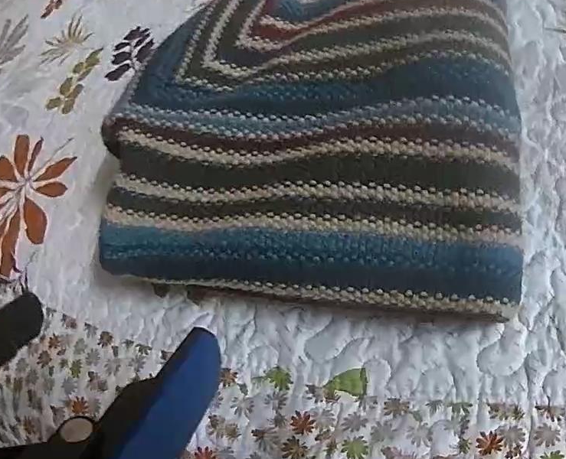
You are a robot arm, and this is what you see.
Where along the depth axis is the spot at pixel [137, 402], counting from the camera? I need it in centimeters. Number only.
9.5
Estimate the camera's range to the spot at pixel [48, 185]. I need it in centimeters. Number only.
39.6
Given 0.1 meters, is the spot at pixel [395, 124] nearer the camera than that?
no
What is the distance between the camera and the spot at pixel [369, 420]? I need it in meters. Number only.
0.230
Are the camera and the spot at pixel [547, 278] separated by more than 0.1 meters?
yes
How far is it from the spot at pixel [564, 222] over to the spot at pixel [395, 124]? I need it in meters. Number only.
0.121
